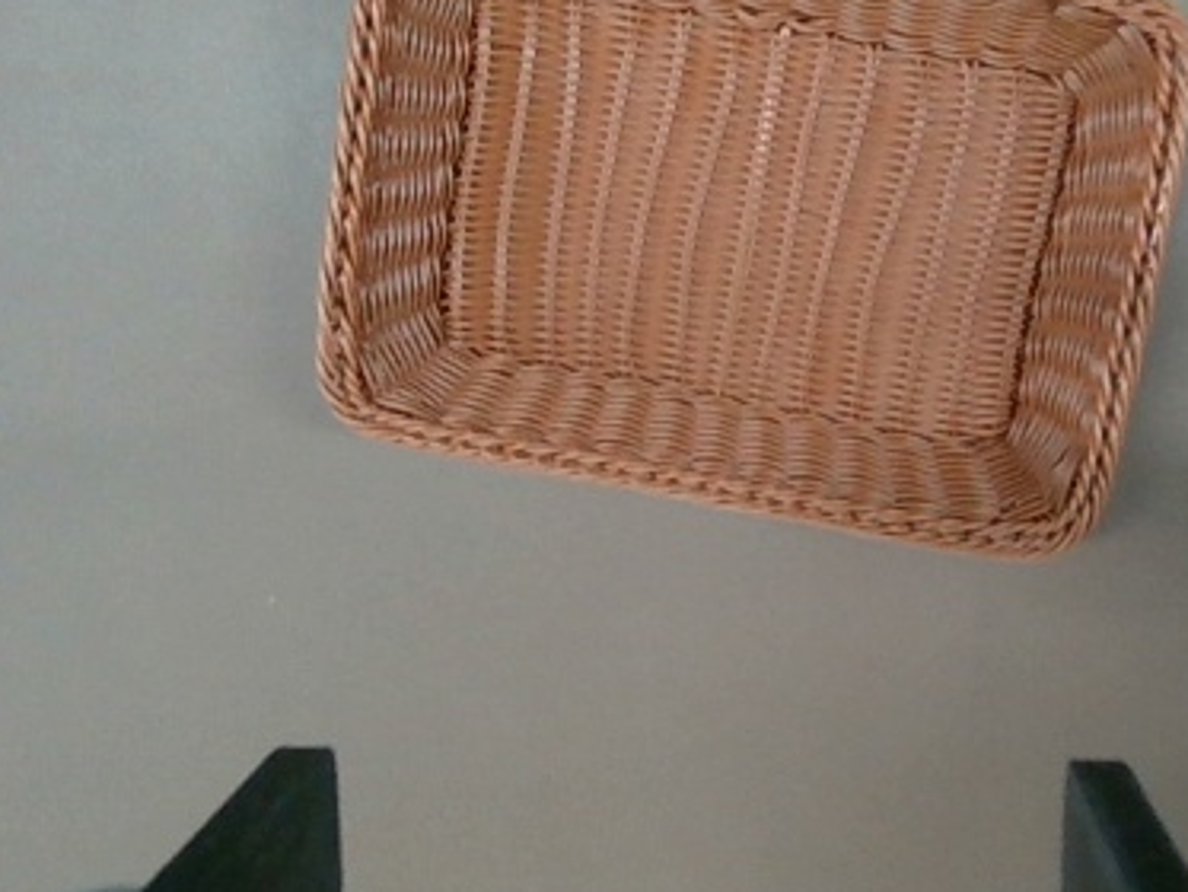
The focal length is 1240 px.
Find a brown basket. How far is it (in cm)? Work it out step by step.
Pixel: (740, 205)
Edge pixels: (341, 130), (1155, 285)
Span in pixels = sqrt((1155 - 341)**2 + (285 - 130)**2) = 829 px
Actual span ~ 34.7 cm
Depth = focal length * actual span / span in pixels = 1240 * 34.7 / 829 = 51.9 cm
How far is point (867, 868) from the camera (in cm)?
62.8
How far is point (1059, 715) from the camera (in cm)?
61.3
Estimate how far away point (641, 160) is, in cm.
57.3
